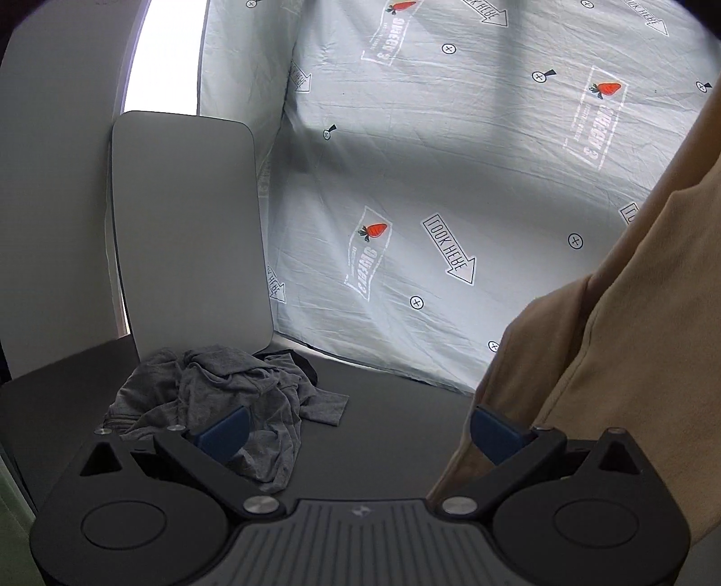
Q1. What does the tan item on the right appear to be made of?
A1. Soft woven or knitted fabric

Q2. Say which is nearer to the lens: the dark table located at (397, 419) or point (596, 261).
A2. point (596, 261)

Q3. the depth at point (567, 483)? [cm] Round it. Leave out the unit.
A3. 6

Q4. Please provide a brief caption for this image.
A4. Robotic gripper beside tan and grey fabric

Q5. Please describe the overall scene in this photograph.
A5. A dark gripper with two blue-tipped fingers faces a dark surface on which a crumpled grey cloth item lies. Tan fabric hangs or is held at the right, and a pale panel with rounded corners stands at the left. Behind them is a whitish sheet printed with arrows, small circles and orange-red carrot-like motifs.

